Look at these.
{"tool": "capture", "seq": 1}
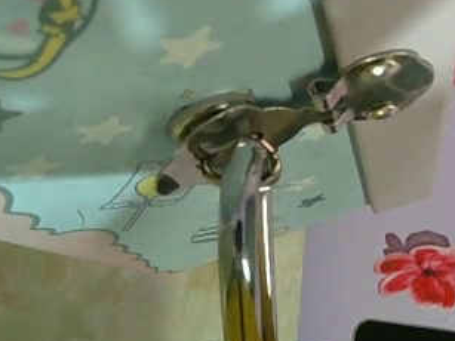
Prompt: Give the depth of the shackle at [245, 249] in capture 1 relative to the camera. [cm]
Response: around 7.6 centimeters

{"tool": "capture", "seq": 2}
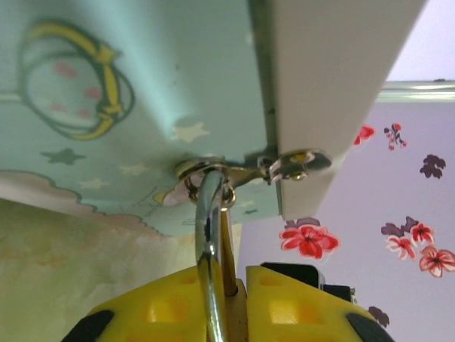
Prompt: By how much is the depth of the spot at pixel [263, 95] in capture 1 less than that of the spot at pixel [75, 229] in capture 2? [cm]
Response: 5.5 centimeters

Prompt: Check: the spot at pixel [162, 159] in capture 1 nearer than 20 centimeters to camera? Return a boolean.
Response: true

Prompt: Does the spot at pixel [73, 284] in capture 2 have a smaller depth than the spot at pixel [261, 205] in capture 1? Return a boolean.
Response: false

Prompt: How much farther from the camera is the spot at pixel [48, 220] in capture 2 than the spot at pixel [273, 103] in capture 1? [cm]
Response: 3.8 centimeters

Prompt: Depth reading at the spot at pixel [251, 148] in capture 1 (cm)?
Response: around 7.8 centimeters

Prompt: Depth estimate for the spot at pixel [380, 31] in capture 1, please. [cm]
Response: around 6.8 centimeters

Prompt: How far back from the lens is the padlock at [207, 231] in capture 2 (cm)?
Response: around 6.1 centimeters

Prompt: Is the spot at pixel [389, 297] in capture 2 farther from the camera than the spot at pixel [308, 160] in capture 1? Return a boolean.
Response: true

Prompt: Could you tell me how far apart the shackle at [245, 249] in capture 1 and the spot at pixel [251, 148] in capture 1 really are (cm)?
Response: around 1.3 centimeters

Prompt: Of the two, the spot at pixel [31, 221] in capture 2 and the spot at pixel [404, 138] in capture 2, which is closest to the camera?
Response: the spot at pixel [31, 221] in capture 2

